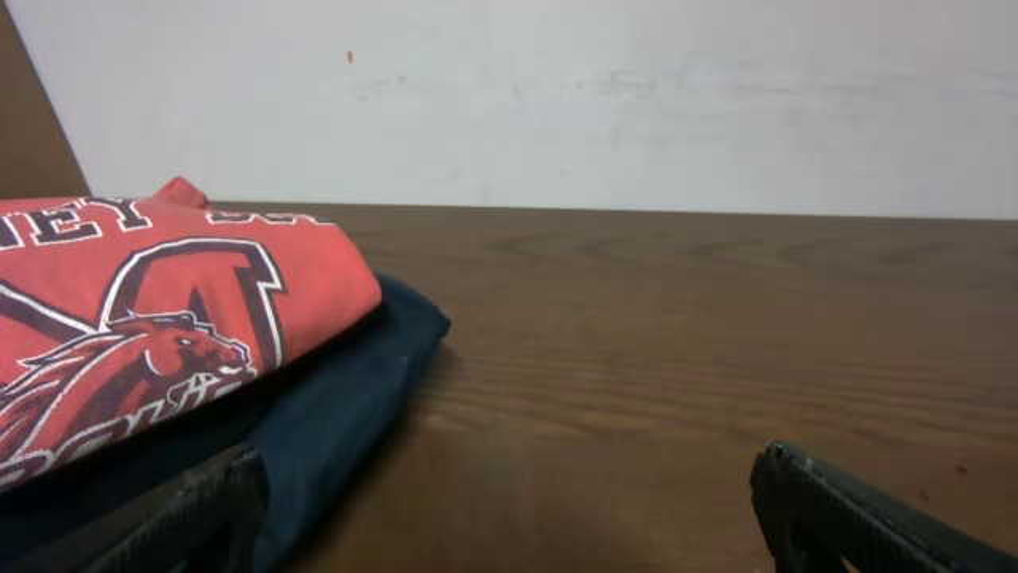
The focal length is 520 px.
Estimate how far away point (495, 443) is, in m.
0.32
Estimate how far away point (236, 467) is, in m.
0.09
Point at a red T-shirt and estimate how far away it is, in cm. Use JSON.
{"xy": [170, 295], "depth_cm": 20.2}
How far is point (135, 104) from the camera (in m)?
0.58
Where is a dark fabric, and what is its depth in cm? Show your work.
Pixel: (323, 424)
Edge pixels: (286, 393), (363, 452)
Size in the image = √((363 - 286)² + (452 - 393)²) = 97 px
Physical size ≈ 4.8 cm
Depth = focal length × physical size / size in the image = 520 × 4.8 / 97 = 25.7 cm
